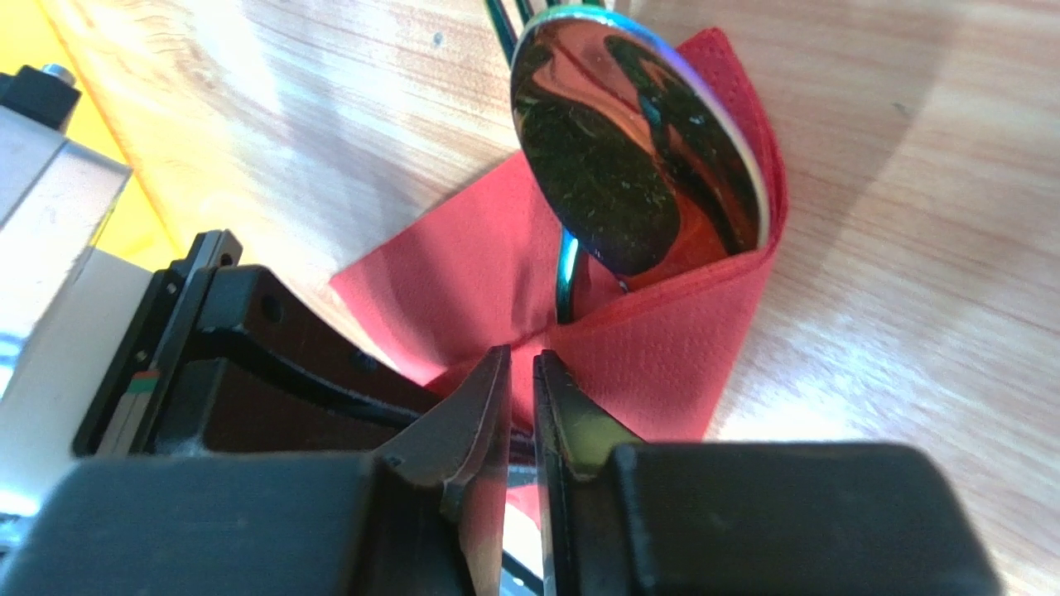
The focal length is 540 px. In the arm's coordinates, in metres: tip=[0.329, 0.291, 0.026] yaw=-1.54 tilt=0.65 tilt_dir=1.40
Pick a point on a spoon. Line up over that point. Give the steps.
Spoon: at (646, 170)
Where the gripper would land: (537, 340)
Offset right in the picture ≈ 0.026 m
Offset up in the picture ≈ 0.066 m
Picture right, in the arm's axes = (cos(yaw), sin(yaw)) = (cos(-1.54), sin(-1.54)) = (0.031, -1.000)
Picture up, in the arm's axes = (-sin(yaw), cos(yaw)) = (1.000, 0.031)
Move = offset right × picture right + offset up × picture up = 0.026 × (0.031, -1.000) + 0.066 × (1.000, 0.031) = (0.067, -0.024) m
Target = tip + move = (0.329, 0.291) + (0.067, -0.024) = (0.396, 0.267) m
Distance to move = √(0.067² + (-0.024)²) = 0.071 m
Already lined up (within 0.02 m)? 0.071 ≥ 0.02, so no
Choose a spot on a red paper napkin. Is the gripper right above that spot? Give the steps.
Red paper napkin: at (447, 295)
Where the gripper would land: (537, 340)
Offset right in the picture ≈ -0.036 m
Offset up in the picture ≈ -0.003 m
Picture right, in the arm's axes = (cos(yaw), sin(yaw)) = (cos(-1.54), sin(-1.54)) = (0.031, -1.000)
Picture up, in the arm's axes = (-sin(yaw), cos(yaw)) = (1.000, 0.031)
Move = offset right × picture right + offset up × picture up = -0.036 × (0.031, -1.000) + (-0.003) × (1.000, 0.031) = (-0.004, 0.036) m
Target = tip + move = (0.329, 0.291) + (-0.004, 0.036) = (0.325, 0.327) m
Distance to move = √((-0.004)² + 0.036²) = 0.036 m
Lined up (within 0.02 m)? 0.036 ≥ 0.02, so no
